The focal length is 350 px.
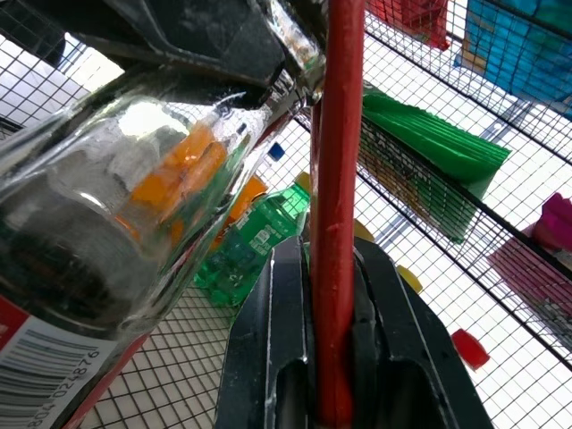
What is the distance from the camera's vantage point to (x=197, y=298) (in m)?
0.35

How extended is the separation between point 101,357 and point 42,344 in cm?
1.3

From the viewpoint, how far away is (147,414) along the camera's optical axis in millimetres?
202

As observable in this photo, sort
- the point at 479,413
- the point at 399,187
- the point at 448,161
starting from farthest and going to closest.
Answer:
the point at 399,187, the point at 448,161, the point at 479,413

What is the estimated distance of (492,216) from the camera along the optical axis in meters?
0.19

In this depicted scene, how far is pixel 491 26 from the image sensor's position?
1.104ft

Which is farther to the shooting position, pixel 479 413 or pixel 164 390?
pixel 164 390

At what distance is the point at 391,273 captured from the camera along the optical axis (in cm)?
7.3

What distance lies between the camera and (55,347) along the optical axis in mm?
66

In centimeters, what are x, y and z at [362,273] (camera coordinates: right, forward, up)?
(1.7, 7.4, -1.2)

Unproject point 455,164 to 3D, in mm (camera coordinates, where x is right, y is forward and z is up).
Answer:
(91, 184, 26)

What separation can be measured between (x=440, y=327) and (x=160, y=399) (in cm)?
20.8

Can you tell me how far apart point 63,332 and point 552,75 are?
0.42m

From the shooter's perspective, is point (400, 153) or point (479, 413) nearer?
point (479, 413)

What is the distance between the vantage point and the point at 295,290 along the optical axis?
0.228 feet

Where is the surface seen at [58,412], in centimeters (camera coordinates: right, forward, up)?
(-4.9, 7.6, -4.3)

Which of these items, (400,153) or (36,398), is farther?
(400,153)

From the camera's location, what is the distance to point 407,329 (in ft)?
0.20

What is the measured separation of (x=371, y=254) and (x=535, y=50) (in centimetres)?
35.7

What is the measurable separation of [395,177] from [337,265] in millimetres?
236

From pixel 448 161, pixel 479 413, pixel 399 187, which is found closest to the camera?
pixel 479 413

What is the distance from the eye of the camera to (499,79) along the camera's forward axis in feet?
1.28

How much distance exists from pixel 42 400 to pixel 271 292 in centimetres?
5.2
